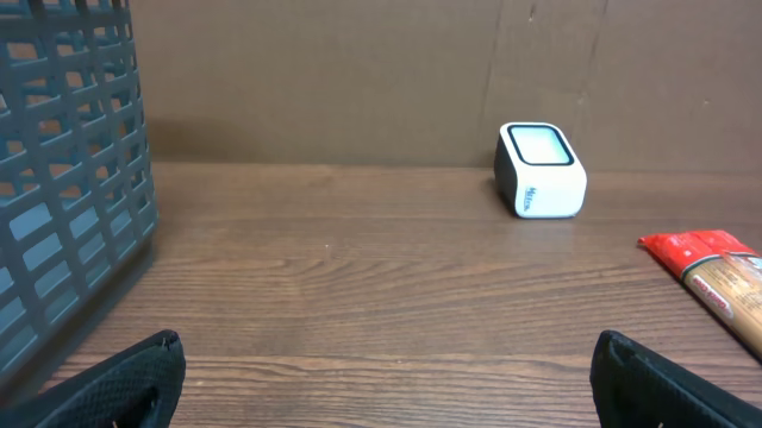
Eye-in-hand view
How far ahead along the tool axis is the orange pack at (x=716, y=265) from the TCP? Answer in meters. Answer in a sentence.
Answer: Looking down the gripper's axis, the fingertips are behind the orange pack at (x=716, y=265) by 0.234 m.
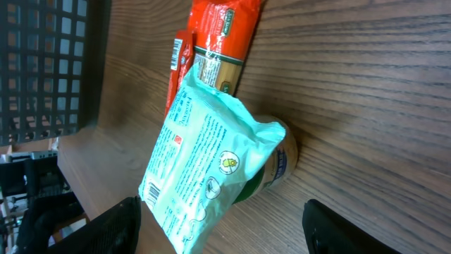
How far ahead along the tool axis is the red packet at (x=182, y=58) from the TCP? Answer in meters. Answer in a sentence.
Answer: Looking down the gripper's axis, the fingertips are behind the red packet at (x=182, y=58) by 0.173 m.
